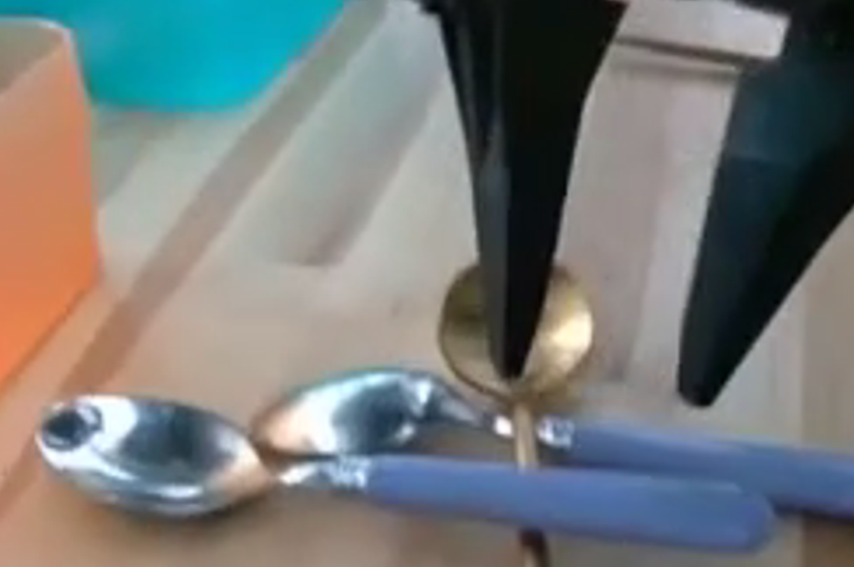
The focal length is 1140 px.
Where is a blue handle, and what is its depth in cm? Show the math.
Pixel: (579, 502)
Endpoints: (365, 480), (773, 523)
Apparent size = sqrt((773 - 365)^2 + (523 - 480)^2) = 410 px
True size: about 8.9 cm
Depth = focal length * true size / apparent size = 1140 * 8.9 / 410 = 24.7 cm
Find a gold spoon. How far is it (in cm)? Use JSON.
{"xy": [572, 323], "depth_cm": 30.4}
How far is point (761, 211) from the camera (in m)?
0.228
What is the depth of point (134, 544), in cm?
25.0
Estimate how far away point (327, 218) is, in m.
0.356
